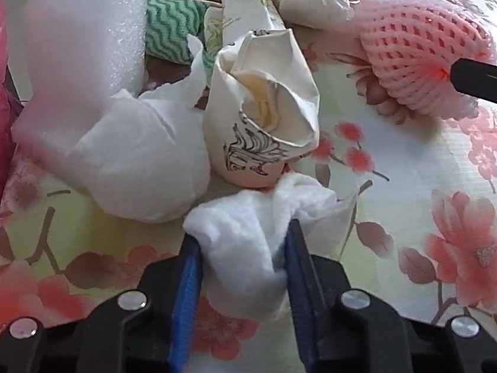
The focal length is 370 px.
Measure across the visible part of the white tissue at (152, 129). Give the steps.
True size ≈ 4.6 cm
Edge pixels: (122, 91), (202, 194)
Size in pixels = √((202 - 122)² + (194 - 91)²) = 130 px
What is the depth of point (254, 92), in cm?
12.4
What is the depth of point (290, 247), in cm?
10.5
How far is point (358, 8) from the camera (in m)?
0.24
